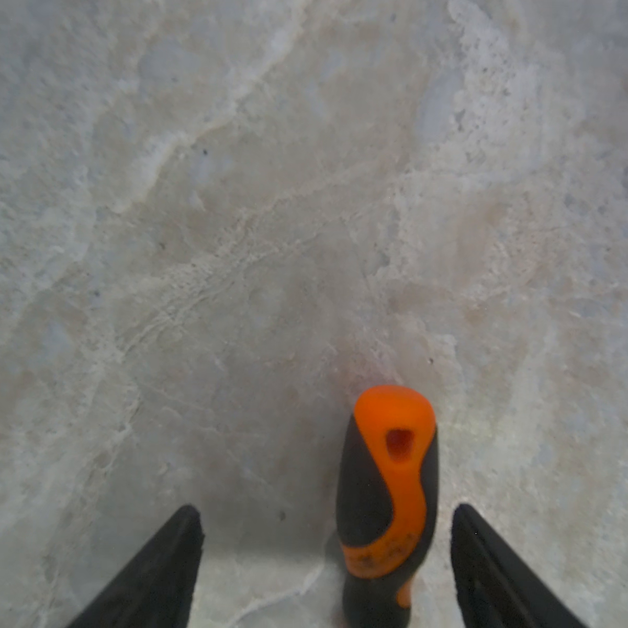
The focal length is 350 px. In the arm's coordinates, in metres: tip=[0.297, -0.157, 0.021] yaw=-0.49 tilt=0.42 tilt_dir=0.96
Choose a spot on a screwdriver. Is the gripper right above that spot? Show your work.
Screwdriver: at (387, 505)
Going straight down, the gripper lands at: (321, 501)
Gap right in the picture: about 0.014 m
Gap up in the picture: about 0.012 m
Picture right, in the arm's axes = (cos(yaw), sin(yaw)) = (cos(-0.49), sin(-0.49)) = (0.882, -0.471)
Picture up, in the arm's axes = (-sin(yaw), cos(yaw)) = (0.471, 0.882)
Move = gap right * picture right + gap up * picture up = 0.014 * (0.882, -0.471) + 0.012 * (0.471, 0.882) = (0.018, 0.004) m
Target = tip + move = (0.297, -0.157) + (0.018, 0.004) = (0.315, -0.153) m
Distance to move = sqrt(0.018^2 + 0.004^2) = 0.018 m
Lined up (within 0.02 m)? 0.018 < 0.02, so yes
